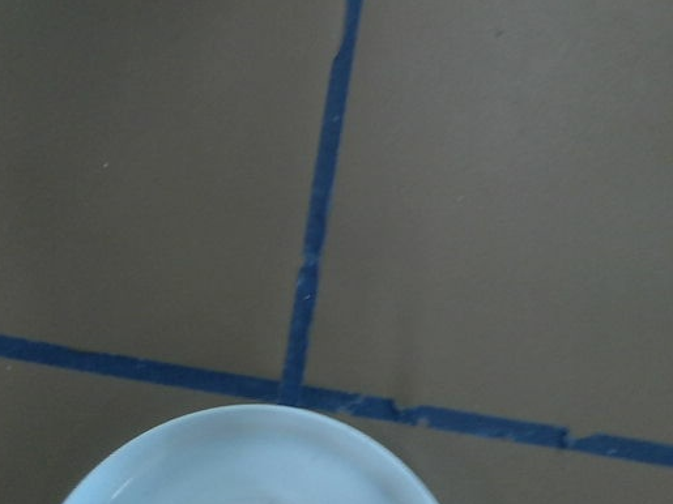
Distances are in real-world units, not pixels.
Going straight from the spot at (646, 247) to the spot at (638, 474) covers 0.103 metres.
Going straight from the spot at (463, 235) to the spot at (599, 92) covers 0.099 metres.
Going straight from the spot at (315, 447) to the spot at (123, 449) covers 0.080 metres.
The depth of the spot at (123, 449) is 0.248 metres.
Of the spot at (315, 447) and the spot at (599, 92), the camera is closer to the spot at (315, 447).
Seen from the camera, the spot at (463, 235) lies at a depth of 0.285 metres.
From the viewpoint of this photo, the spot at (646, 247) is 0.287 metres away.
